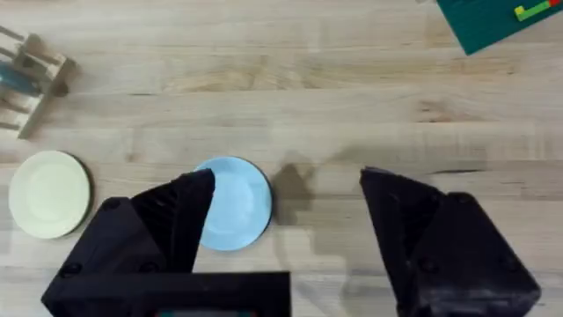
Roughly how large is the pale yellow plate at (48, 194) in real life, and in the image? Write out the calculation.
True span ≈ 11.7 cm
Edges: (51, 151), (51, 239)
Apparent span = 239 - 151 = 88 px
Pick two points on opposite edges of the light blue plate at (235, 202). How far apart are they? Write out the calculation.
True span ≈ 11.3 cm
Edges: (230, 156), (238, 249)
Apparent span = √((238 - 230)² + (249 - 156)²) = 93 px
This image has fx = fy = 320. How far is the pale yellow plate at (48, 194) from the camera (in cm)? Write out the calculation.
Distance = focal length × true span / apparent span = 320 × 11.7 / 88 = 42.5 cm
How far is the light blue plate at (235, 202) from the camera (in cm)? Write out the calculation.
Distance = focal length × true span / apparent span = 320 × 11.3 / 93 = 38.9 cm
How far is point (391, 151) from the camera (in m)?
0.383
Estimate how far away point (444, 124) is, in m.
0.379
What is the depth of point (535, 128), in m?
0.367
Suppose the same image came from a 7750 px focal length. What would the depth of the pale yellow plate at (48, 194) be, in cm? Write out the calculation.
Distance = focal length × true span / apparent span = 7750 × 11.7 / 88 = 1030.4 cm
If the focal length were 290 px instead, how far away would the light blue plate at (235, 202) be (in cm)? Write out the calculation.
Distance = focal length × true span / apparent span = 290 × 11.3 / 93 = 35.2 cm
